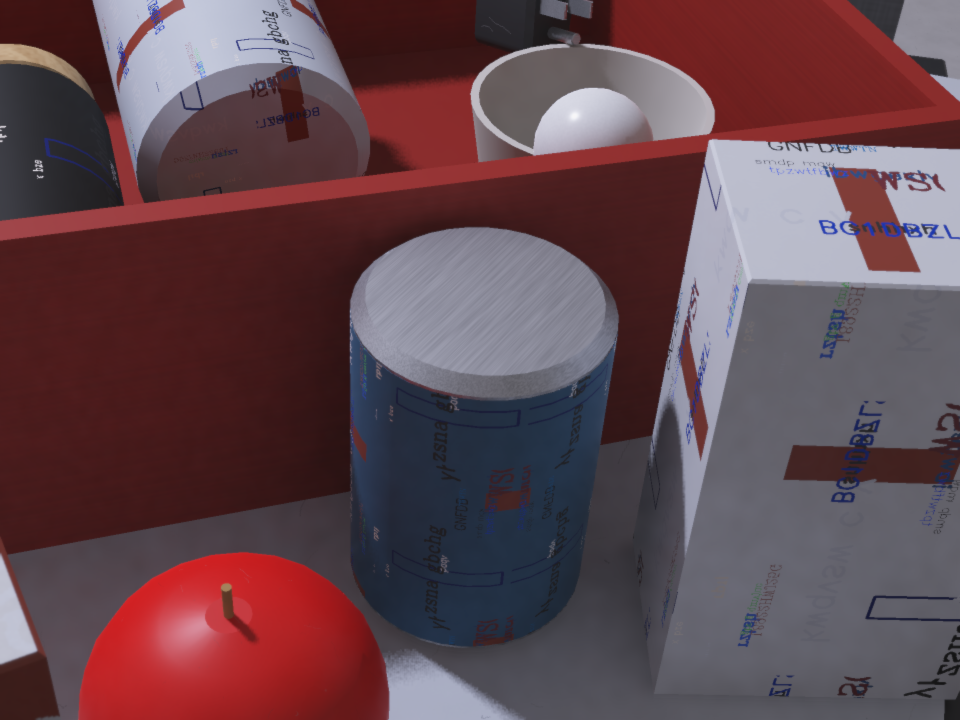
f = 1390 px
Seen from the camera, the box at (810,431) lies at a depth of 34.7 centimetres.
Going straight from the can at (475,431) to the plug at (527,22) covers 23.9 centimetres.
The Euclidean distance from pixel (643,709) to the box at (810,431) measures 11.3 centimetres.
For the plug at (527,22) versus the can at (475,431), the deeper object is the plug.
